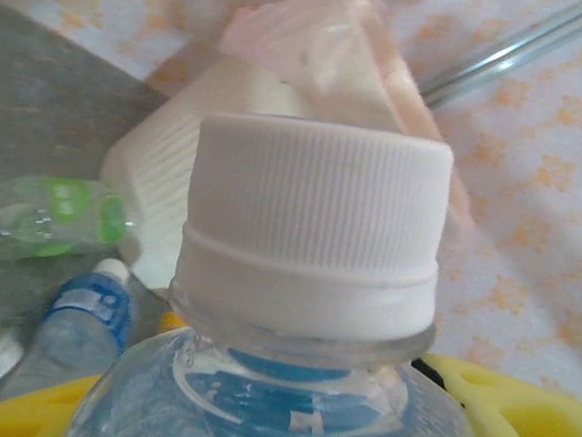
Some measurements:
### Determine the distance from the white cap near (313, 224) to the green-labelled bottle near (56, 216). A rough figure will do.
35 centimetres

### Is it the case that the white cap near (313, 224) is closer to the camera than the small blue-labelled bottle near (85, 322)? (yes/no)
yes

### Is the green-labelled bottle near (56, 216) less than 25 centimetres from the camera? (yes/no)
no

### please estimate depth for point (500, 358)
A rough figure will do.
70 centimetres

